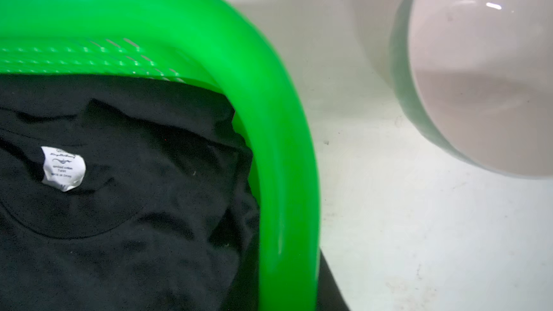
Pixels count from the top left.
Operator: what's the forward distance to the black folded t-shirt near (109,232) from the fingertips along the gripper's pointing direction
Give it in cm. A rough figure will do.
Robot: 3 cm
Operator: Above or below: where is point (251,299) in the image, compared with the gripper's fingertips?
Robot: below
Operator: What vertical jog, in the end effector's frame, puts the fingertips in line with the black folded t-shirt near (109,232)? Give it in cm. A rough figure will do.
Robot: 3 cm down
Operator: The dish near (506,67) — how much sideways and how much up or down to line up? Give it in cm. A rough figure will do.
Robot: 14 cm to the right, then 6 cm up
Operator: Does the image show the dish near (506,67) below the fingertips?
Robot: no
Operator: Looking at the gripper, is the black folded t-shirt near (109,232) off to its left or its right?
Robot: left
